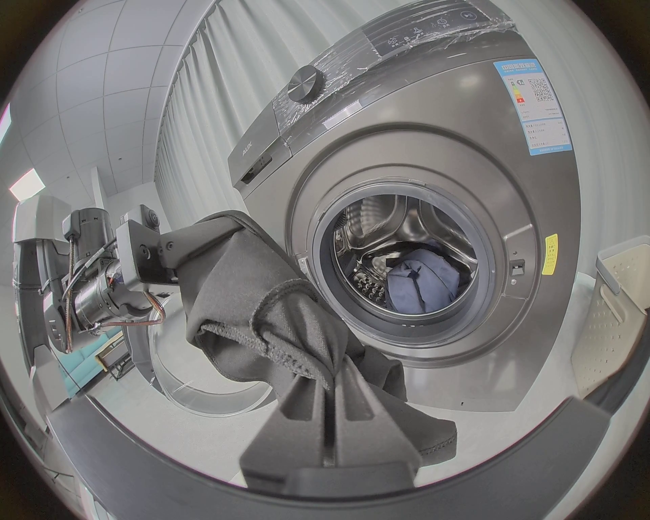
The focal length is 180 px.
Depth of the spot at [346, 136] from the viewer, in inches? about 8.2 in
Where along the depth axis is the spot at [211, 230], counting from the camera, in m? about 0.121 m
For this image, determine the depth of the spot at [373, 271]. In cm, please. about 63.9 cm
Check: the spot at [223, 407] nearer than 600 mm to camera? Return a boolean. true
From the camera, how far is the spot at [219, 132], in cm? about 102.5 cm
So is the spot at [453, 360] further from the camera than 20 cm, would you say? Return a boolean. true
